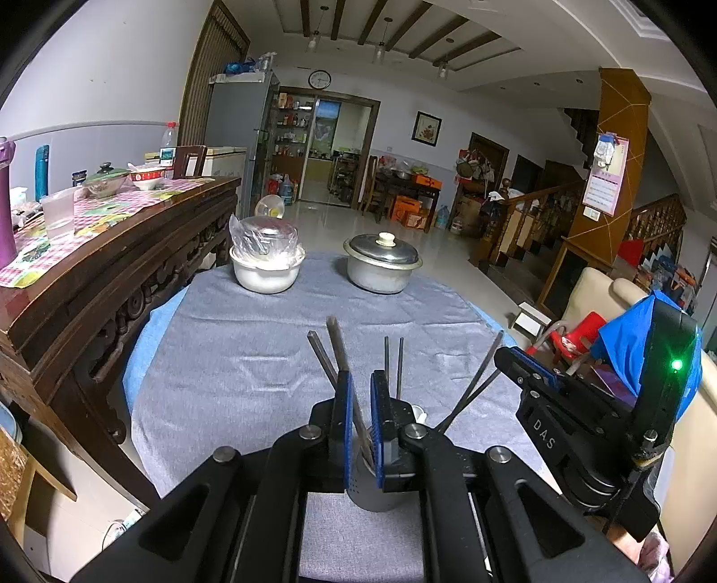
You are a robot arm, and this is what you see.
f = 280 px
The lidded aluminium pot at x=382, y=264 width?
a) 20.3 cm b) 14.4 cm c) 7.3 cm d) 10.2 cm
a
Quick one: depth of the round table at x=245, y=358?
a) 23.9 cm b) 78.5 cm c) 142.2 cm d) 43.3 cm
d
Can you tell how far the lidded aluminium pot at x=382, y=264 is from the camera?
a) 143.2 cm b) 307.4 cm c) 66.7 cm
c
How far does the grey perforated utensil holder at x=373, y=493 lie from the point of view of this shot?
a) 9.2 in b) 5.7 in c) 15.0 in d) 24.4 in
a
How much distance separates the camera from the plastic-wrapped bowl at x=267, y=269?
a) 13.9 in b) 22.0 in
b
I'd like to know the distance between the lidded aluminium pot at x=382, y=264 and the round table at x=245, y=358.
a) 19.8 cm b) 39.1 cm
b
